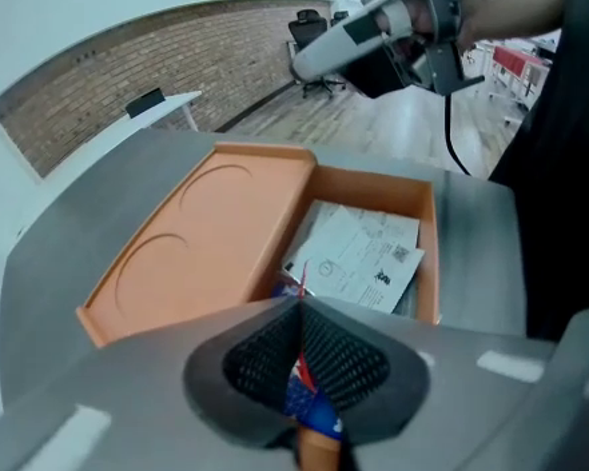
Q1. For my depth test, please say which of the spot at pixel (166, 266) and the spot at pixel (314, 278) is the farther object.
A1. spot at pixel (314, 278)

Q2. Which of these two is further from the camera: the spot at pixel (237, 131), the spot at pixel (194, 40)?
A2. spot at pixel (237, 131)

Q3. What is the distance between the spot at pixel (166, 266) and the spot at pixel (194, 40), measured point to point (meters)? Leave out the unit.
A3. 2.311

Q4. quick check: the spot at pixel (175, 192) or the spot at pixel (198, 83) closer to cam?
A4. spot at pixel (175, 192)

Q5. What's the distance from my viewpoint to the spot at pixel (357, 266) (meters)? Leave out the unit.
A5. 0.183

